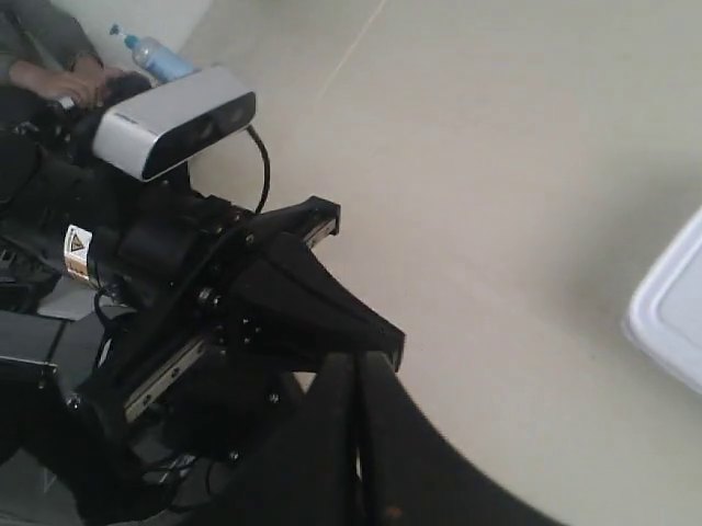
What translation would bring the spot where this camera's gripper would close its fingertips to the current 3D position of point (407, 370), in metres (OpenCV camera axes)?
(0.048, 0.076, 0.340)

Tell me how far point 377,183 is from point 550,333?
304 millimetres

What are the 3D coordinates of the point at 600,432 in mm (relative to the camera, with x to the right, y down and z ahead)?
(150, 114, 327)

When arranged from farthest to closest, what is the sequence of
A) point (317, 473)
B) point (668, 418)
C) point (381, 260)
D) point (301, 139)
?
1. point (301, 139)
2. point (381, 260)
3. point (668, 418)
4. point (317, 473)

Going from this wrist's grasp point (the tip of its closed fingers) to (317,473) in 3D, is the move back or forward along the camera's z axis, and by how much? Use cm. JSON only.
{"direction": "back", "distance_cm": 4.8}

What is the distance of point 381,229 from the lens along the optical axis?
0.584 m

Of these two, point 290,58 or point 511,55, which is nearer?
point 511,55

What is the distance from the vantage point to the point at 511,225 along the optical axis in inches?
17.99

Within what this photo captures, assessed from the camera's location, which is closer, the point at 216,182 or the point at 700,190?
the point at 700,190

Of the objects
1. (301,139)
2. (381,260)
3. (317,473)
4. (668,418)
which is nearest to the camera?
(317,473)

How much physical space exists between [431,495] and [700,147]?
39.8cm

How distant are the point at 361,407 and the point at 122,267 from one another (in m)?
0.175

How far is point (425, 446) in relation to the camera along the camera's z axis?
0.261 ft

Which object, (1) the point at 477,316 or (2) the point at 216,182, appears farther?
(2) the point at 216,182

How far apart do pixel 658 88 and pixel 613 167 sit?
0.243ft

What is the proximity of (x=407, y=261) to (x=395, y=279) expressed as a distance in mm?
22

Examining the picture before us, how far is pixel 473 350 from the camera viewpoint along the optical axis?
16.61 inches

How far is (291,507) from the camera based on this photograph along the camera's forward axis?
0.064 metres

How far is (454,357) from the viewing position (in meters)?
0.431

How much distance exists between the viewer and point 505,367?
39.5 centimetres

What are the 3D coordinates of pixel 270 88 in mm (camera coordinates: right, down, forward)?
(-154, -299, 1055)

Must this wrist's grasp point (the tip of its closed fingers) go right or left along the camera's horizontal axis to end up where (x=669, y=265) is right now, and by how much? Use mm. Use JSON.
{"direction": "right", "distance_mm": 156}

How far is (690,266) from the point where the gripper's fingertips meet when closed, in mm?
225

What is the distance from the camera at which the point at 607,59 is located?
0.476 meters

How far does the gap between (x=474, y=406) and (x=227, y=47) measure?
129.0 centimetres

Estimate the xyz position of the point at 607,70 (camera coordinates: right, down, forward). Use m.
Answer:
(0.222, -0.147, 0.470)

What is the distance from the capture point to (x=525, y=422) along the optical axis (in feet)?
1.191
